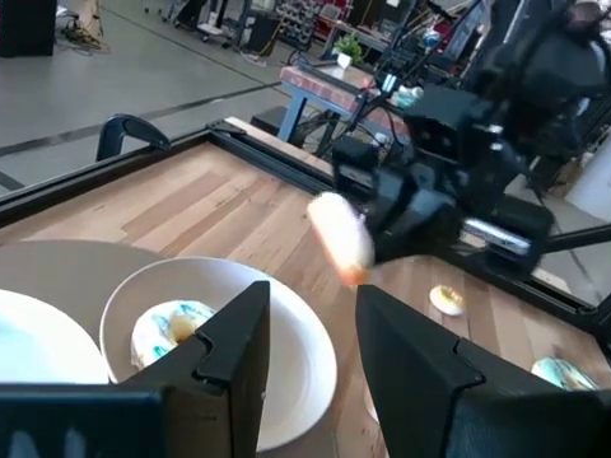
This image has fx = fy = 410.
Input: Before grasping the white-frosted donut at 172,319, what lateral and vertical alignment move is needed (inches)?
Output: Left by 4.0 in and down by 4.8 in
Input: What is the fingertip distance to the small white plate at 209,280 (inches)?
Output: About 12.6 in
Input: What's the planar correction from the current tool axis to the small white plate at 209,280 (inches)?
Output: Left by 3.4 in and down by 5.2 in
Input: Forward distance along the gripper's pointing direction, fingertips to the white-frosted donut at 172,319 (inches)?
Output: About 7.5 in
